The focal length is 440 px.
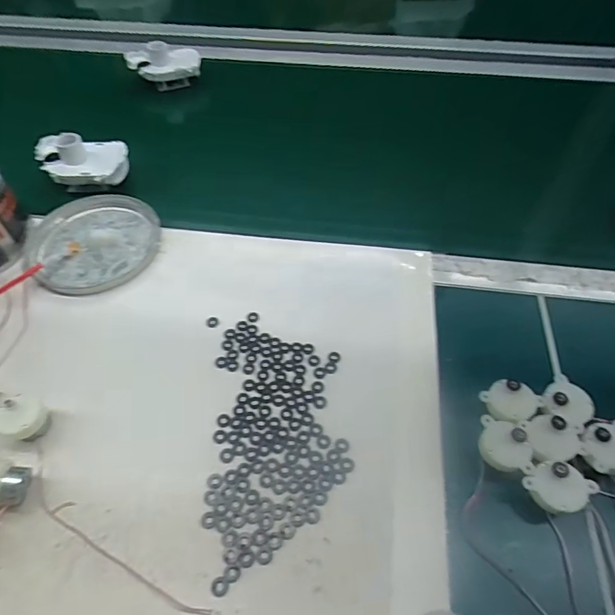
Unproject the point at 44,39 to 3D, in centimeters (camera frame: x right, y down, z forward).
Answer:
(-47.3, -48.1, 78.9)

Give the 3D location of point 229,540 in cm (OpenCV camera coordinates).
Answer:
(-5.2, 15.4, 29.1)

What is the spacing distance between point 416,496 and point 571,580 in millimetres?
103

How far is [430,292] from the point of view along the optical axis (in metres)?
0.410

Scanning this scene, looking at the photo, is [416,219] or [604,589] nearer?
[604,589]

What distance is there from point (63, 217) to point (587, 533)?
542mm

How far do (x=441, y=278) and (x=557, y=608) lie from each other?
0.259 metres

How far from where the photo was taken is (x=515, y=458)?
0.297 m

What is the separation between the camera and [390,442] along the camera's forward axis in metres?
0.328

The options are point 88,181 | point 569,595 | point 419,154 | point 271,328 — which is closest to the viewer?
point 569,595

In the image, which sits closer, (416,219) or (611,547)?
(611,547)

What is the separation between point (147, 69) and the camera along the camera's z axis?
631 mm

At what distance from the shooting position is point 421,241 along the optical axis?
930mm

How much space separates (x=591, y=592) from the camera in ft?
0.887

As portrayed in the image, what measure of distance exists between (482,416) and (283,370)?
15.7 cm

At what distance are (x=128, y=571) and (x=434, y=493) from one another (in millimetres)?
207

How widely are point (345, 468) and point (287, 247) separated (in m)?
0.231

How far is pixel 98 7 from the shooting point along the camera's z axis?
95.1 cm

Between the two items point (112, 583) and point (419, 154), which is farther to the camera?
point (419, 154)

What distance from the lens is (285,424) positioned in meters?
0.338

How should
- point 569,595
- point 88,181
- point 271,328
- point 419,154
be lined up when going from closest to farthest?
point 569,595, point 271,328, point 88,181, point 419,154

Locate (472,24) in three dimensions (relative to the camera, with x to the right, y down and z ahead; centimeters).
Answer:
(33.6, -57.7, 89.4)

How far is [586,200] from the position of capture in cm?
79.1
